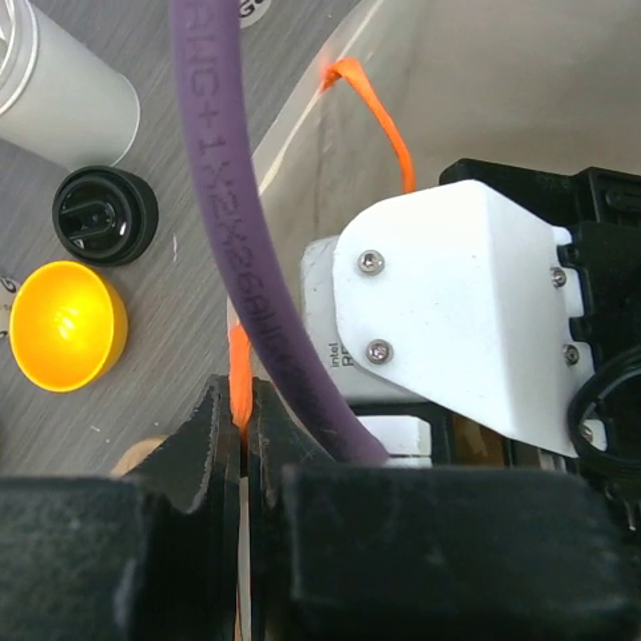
Q1. What's the minimum gripper opening that fits around the black lid (centimetres)? Reply in plain English.
A1. The black lid is approximately 9.0cm in width.

Q2. What's the spatial distance between the orange bowl at (70,317) and the black lid at (106,207) (centimetres)? Reply in plain English.
A2. A straight line from the orange bowl at (70,317) to the black lid at (106,207) would be 10.6cm long.

Q3. How far off is the orange bowl from whoever took this picture (centimetres)? Reply in plain English.
A3. From the lens, the orange bowl is about 48.0cm away.

